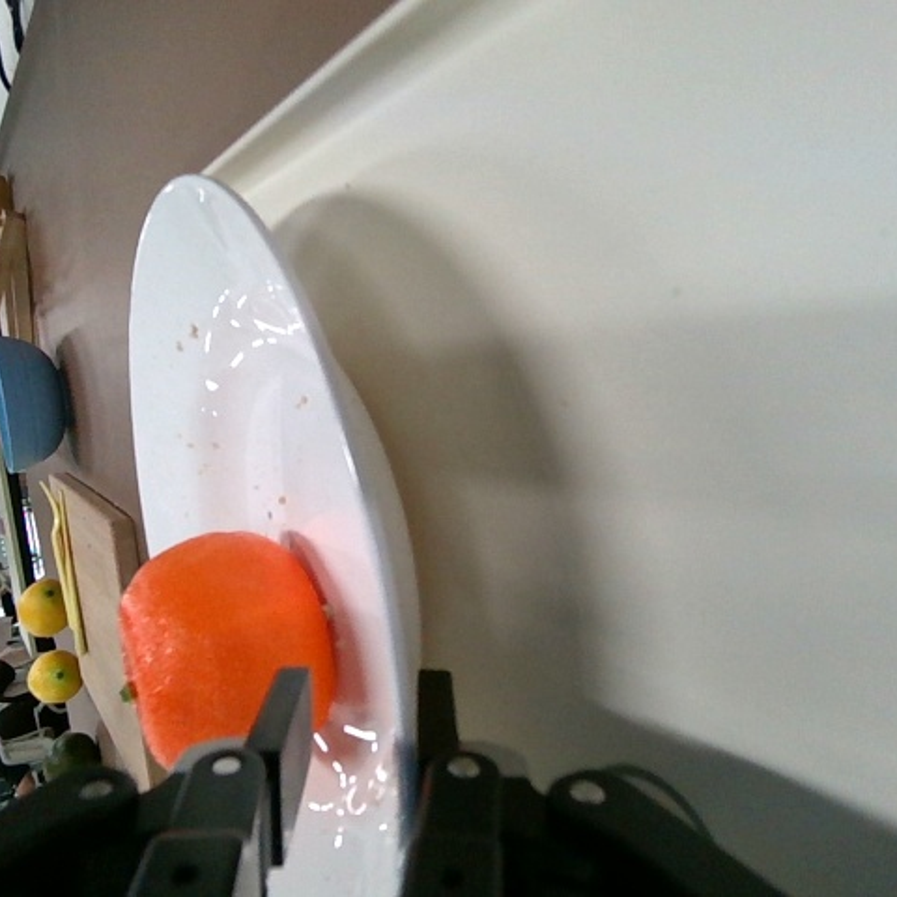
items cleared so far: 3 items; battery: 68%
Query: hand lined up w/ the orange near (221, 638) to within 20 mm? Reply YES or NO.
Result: NO
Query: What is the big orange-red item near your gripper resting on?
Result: It is resting on a white plate.
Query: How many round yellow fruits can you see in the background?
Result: Two
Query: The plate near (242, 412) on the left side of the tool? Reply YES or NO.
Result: YES
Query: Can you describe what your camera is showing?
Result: My black gripper is at the edge of a shiny white plate with crumbs and a rounded orange-red item on it, with a blue bowl, a wooden board and some yellow fruit in the background.
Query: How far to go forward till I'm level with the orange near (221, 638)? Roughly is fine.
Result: Looks like 35 mm.
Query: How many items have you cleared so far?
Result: 3 items
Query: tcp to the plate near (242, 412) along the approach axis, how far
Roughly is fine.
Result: Approx. 107 mm.
